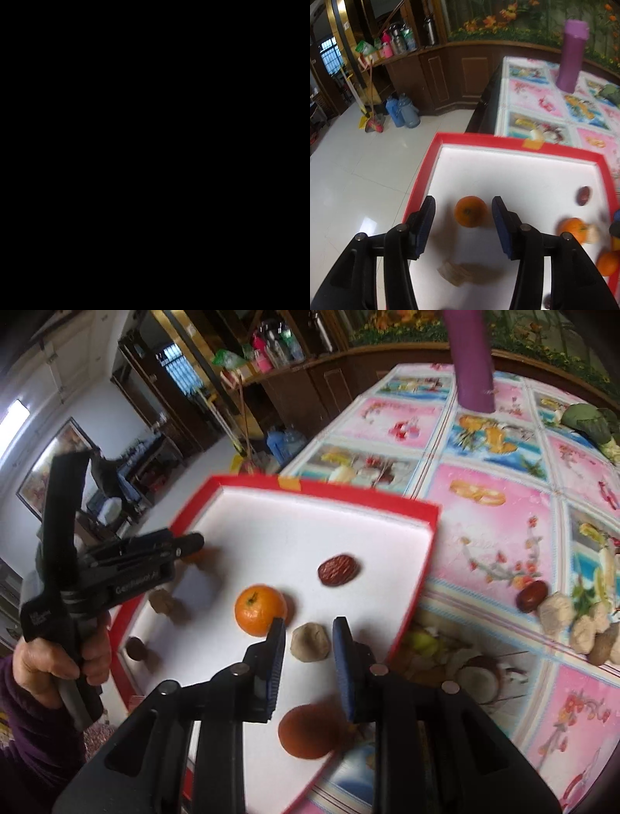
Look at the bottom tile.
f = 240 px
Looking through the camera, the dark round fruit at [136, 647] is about 190 mm away.
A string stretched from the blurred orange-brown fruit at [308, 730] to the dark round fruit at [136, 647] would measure 200 mm.
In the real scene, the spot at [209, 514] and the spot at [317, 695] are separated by 238 mm, point to point.
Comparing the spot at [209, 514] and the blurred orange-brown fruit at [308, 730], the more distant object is the spot at [209, 514].
